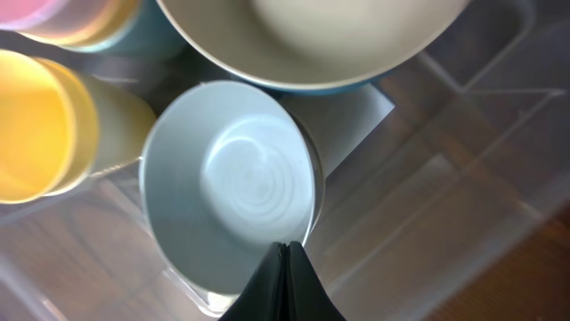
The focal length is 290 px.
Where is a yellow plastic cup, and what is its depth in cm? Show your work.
Position in the image: (48, 128)
Edge pixels: (48, 69), (48, 192)
Size in pixels = 192 - 69 = 123 px
Actual size ≈ 6.2 cm
Distance = focal length × actual size / size in pixels = 290 × 6.2 / 123 = 14.6 cm
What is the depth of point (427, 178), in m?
0.229
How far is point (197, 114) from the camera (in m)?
0.187
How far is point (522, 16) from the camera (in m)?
0.209
